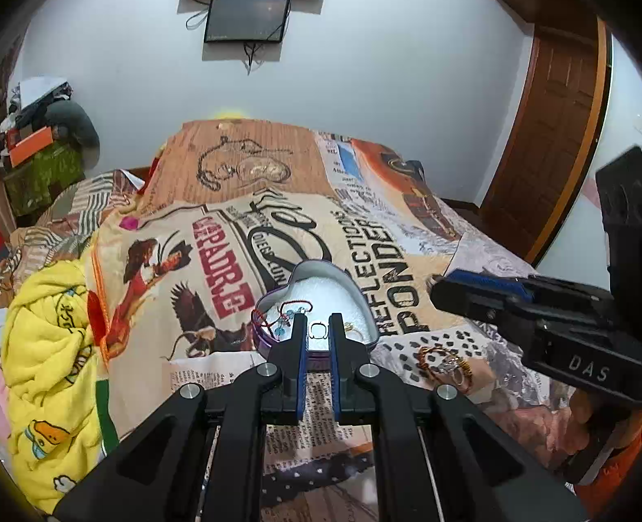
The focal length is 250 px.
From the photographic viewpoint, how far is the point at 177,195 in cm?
41.0

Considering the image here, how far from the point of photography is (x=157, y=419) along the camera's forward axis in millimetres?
49

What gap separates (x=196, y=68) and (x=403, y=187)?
121.2 cm

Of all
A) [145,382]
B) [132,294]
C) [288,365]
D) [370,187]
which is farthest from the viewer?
[370,187]

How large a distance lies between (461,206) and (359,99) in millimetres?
1375

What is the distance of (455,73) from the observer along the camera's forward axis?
1.165 m

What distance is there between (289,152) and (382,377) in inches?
25.73

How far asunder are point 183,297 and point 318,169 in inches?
18.99

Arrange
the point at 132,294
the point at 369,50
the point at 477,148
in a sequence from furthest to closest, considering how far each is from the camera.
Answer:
1. the point at 477,148
2. the point at 369,50
3. the point at 132,294

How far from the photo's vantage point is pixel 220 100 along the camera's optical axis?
1066mm

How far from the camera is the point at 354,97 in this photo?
122.7cm

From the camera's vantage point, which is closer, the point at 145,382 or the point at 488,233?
the point at 145,382

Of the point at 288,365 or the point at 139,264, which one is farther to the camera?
the point at 139,264

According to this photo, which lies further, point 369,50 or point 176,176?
point 369,50

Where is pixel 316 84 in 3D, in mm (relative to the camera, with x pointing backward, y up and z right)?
(-1135, 969, -26)

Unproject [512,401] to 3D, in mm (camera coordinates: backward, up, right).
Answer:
(-188, -160, 217)

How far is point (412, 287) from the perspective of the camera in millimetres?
282

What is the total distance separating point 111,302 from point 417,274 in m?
0.422

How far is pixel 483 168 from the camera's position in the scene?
5.804 feet

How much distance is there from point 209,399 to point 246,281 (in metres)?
0.175

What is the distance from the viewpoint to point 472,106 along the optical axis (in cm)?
135.3

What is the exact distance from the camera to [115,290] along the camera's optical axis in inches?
10.79

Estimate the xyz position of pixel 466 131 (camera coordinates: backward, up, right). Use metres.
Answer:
(-1.499, 0.986, 1.115)
